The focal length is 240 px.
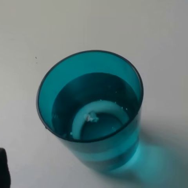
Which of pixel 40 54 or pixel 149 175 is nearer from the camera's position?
pixel 149 175

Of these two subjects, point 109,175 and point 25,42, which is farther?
point 25,42

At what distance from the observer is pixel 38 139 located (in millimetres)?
243

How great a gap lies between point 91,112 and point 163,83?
3.31 inches

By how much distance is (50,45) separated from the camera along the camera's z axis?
297 mm

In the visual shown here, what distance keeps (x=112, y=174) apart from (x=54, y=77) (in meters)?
0.106

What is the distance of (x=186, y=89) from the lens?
0.242 meters

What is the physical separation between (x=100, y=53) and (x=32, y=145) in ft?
0.418

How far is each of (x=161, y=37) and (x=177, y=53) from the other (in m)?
0.029

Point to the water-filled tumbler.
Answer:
(91, 110)

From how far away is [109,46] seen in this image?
0.283m

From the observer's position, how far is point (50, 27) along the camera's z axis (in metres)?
0.312

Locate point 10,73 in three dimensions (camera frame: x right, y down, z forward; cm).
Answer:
(-10.0, -2.4, 28.7)

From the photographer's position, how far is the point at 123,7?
30.7 centimetres

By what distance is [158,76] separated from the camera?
254 millimetres

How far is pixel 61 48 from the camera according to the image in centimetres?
29.2

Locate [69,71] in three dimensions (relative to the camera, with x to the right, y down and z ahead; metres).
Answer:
(-0.018, -0.017, 0.179)

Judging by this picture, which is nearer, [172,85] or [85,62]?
[85,62]
